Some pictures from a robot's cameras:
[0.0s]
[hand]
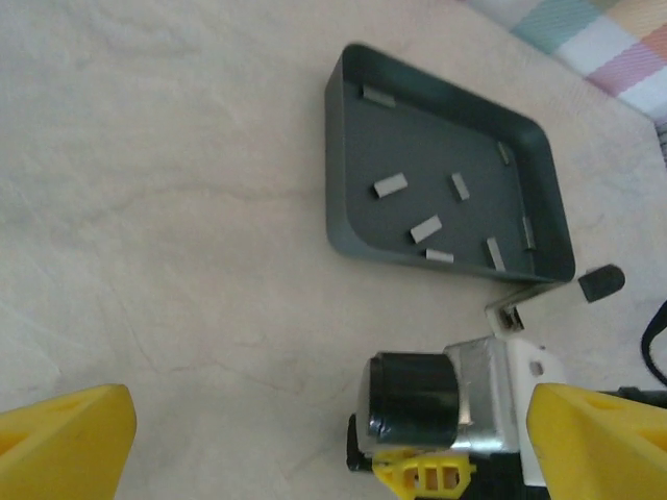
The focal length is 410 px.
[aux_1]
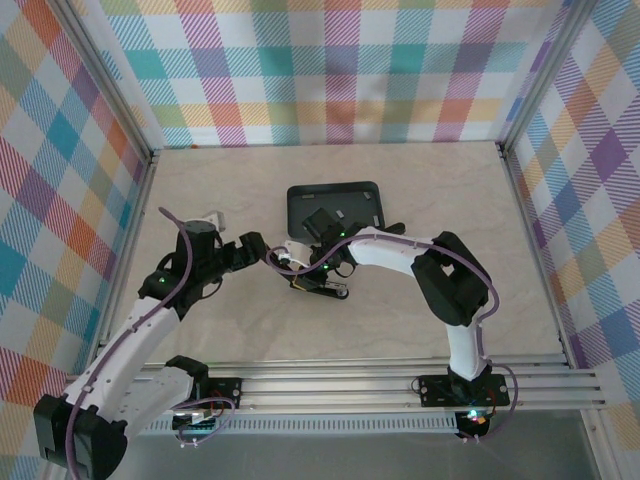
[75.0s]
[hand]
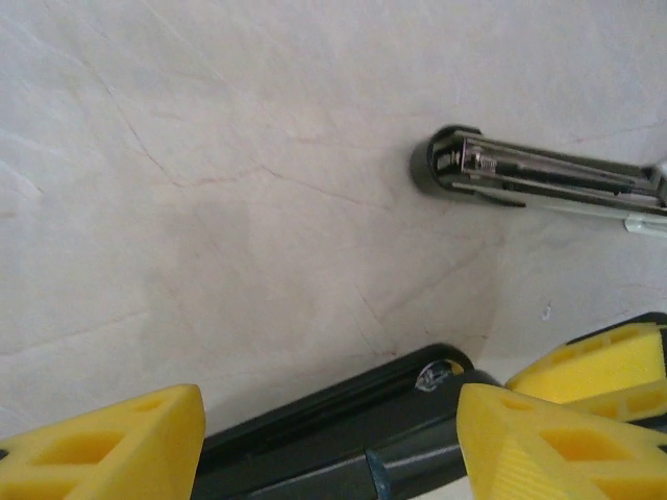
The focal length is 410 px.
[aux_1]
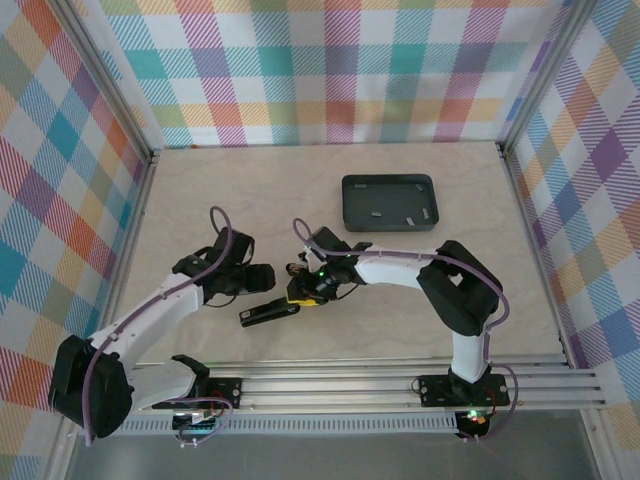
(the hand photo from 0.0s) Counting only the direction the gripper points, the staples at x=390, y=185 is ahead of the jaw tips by 275mm.
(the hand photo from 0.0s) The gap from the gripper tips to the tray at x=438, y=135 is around 378mm.
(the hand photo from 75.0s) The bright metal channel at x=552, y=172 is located 148mm from the end effector's fingertips.
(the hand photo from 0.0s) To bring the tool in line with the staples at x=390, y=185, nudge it right.
